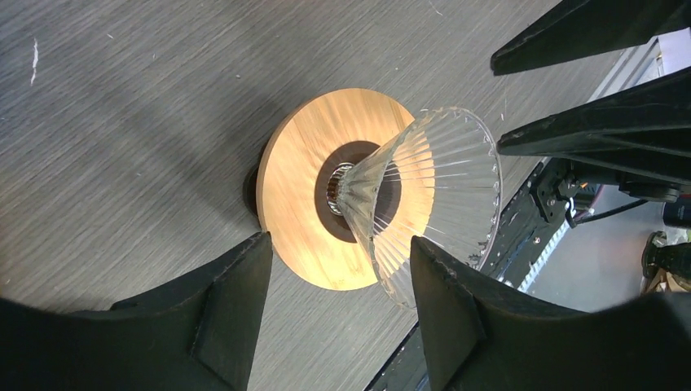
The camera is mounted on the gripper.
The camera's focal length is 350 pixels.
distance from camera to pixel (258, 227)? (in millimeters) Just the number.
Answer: 279
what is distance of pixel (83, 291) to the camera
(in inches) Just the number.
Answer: 8.8
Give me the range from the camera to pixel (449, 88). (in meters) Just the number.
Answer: 0.364
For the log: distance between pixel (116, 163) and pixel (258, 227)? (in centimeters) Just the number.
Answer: 10.6
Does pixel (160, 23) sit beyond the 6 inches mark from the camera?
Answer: Yes.
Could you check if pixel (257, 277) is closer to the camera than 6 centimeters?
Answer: No.
